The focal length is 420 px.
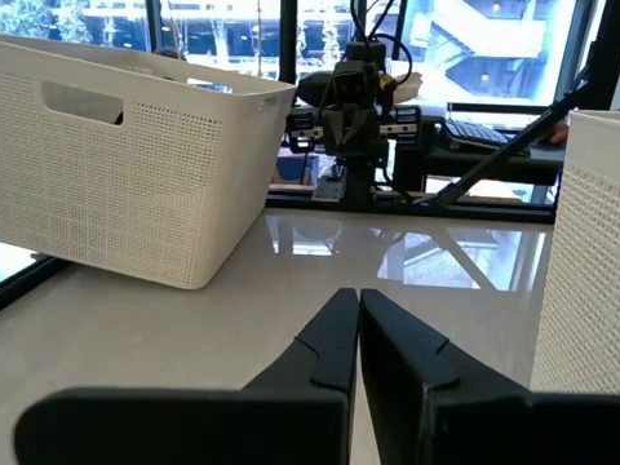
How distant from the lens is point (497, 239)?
599mm

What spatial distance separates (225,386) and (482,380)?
292 millimetres

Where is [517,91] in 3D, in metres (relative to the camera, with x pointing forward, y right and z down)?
(2.471, 1.227, -0.838)

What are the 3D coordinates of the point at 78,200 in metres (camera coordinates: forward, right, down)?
(0.436, -0.244, -0.033)

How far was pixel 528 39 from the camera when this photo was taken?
93.07 inches

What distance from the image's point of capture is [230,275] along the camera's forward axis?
0.48 m

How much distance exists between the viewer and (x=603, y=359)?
18.2cm

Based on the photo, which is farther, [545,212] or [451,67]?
[451,67]

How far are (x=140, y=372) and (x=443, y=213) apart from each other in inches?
20.36

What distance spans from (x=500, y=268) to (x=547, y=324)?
292 millimetres

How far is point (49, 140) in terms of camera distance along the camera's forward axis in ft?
1.35

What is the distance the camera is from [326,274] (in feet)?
1.60

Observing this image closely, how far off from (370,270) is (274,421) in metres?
0.47

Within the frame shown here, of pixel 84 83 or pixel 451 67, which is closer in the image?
pixel 84 83

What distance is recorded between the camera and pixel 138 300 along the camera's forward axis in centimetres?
42.6

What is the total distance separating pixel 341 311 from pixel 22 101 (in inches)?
17.34

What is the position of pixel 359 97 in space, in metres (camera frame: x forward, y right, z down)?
(0.560, 0.066, -0.180)

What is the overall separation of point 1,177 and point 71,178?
0.265 ft

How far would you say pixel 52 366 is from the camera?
1.089 feet

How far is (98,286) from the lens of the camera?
0.45 m

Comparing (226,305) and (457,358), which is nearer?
(457,358)

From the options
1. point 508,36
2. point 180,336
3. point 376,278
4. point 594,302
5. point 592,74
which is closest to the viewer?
point 594,302

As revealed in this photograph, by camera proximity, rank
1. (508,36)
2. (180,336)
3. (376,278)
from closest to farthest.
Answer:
(180,336) → (376,278) → (508,36)
